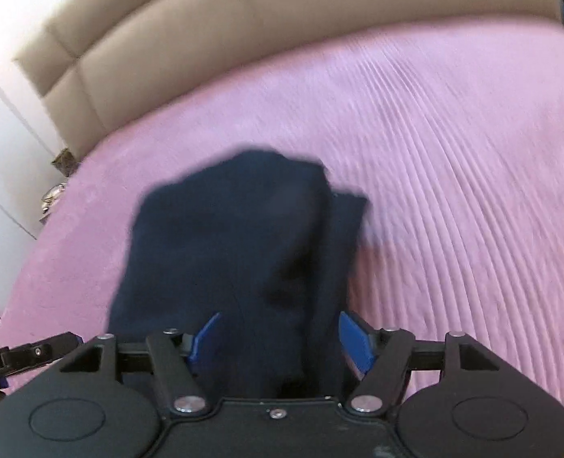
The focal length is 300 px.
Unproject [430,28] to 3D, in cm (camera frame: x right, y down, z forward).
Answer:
(38.6, -53.1, 58.8)

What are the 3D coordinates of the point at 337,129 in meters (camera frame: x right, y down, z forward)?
(0.084, -0.152, 0.437)

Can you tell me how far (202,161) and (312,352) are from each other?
1.456ft

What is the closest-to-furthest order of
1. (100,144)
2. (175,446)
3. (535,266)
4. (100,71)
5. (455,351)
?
(175,446) → (455,351) → (535,266) → (100,71) → (100,144)

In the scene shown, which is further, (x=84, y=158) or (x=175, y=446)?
(x=84, y=158)

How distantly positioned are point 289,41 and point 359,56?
0.224m

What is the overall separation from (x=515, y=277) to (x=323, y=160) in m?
0.281

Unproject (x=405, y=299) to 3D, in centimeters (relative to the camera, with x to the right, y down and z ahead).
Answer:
(10.9, 6.2, 24.6)

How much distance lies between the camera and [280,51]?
2.376ft

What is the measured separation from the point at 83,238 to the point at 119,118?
542 mm

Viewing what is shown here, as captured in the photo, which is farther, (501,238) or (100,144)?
(100,144)

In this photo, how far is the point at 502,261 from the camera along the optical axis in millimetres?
225

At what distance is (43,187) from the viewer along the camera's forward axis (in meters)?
1.288

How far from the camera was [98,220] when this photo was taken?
59.1 centimetres

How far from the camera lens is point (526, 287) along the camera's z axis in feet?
0.659

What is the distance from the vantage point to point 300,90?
566mm

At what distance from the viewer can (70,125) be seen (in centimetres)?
92.3

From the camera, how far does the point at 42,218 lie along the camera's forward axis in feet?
4.024

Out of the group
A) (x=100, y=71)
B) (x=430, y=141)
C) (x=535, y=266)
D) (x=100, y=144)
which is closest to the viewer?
(x=535, y=266)

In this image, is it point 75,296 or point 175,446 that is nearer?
point 175,446

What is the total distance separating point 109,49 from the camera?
2.441 feet

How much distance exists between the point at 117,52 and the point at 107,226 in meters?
0.626

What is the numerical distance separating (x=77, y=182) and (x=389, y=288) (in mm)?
1016
